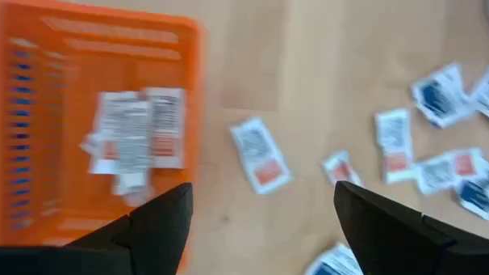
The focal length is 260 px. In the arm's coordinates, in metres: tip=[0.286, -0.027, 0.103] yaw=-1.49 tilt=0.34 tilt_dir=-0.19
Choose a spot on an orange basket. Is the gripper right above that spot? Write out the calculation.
Orange basket: at (59, 65)
Where the gripper would land: (237, 165)
Gap right in the image: about -0.131 m
Gap up in the image: about 0.075 m
Image right, in the arm's axes = (cos(yaw), sin(yaw)) = (cos(-1.49), sin(-1.49)) = (0.081, -0.997)
Image up, in the arm's axes = (-sin(yaw), cos(yaw)) = (0.997, 0.081)
Move = gap right * image right + gap up * image up = -0.131 * (0.081, -0.997) + 0.075 * (0.997, 0.081) = (0.064, 0.137) m
New position = tip + move = (0.286, -0.027) + (0.064, 0.137) = (0.350, 0.110) m
Length of the move = sqrt(0.064^2 + 0.137^2) = 0.151 m
Lined up (within 0.02 m)? 0.151 >= 0.02, so no
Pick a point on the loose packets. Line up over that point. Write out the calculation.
Loose packets: at (259, 154)
Where the gripper would land: (237, 165)
Gap right in the image: about 0.018 m
Gap up in the image: about 0.010 m
Image right, in the arm's axes = (cos(yaw), sin(yaw)) = (cos(-1.49), sin(-1.49)) = (0.081, -0.997)
Image up, in the arm's axes = (-sin(yaw), cos(yaw)) = (0.997, 0.081)
Move = gap right * image right + gap up * image up = 0.018 * (0.081, -0.997) + 0.010 * (0.997, 0.081) = (0.011, -0.017) m
New position = tip + move = (0.286, -0.027) + (0.011, -0.017) = (0.297, -0.044) m
Length of the move = sqrt(0.011^2 + (-0.017)^2) = 0.02025 m
Lined up already (within 0.02 m)? 0.02025 >= 0.02, so no
